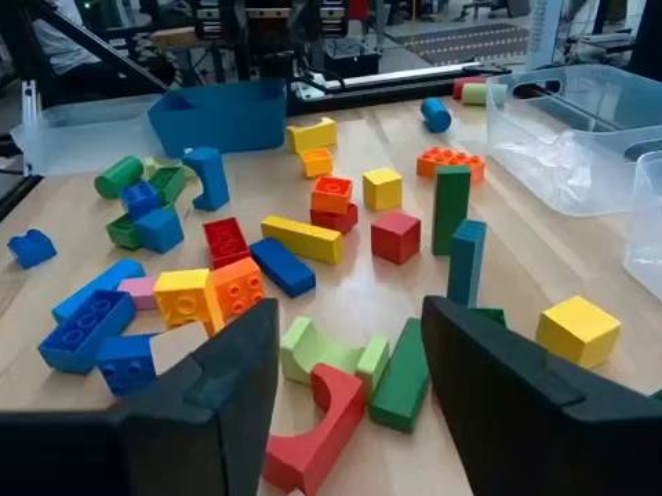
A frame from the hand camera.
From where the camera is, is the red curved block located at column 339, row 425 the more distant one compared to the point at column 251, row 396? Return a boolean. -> true
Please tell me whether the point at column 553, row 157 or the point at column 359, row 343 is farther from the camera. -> the point at column 553, row 157
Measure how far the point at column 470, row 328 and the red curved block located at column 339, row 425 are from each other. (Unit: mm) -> about 162 millimetres
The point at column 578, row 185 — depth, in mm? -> about 397 millimetres
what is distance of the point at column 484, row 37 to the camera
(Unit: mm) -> about 4306 millimetres
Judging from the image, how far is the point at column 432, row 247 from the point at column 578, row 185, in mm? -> about 141 millimetres
